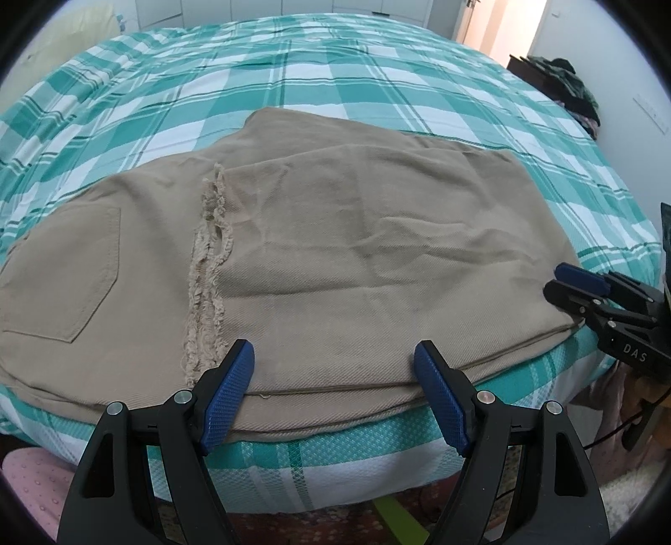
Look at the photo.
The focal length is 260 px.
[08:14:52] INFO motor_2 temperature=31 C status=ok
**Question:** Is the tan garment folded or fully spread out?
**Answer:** The tan garment is partly folded, with one part laid over the rest.

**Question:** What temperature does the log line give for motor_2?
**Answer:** The log line gives a temperature of 31 C for motor_2.

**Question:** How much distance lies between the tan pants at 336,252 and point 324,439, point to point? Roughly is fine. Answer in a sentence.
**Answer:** The distance is about 0.10 metres.

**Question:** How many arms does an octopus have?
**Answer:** An octopus has eight arms.

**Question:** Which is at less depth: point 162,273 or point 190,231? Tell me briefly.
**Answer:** Point 162,273, by the look of it.

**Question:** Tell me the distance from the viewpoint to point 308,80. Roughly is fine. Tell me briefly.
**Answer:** 0.31 metres, roughly.

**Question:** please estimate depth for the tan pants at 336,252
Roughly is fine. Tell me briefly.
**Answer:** Around 0.15 metres.

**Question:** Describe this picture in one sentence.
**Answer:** A tan garment with a frayed edge lies on a bed with a teal and white checked cover, with black gripper jaws with blue pads in front of it and another black gripper at the right.

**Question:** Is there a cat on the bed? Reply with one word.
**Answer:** No

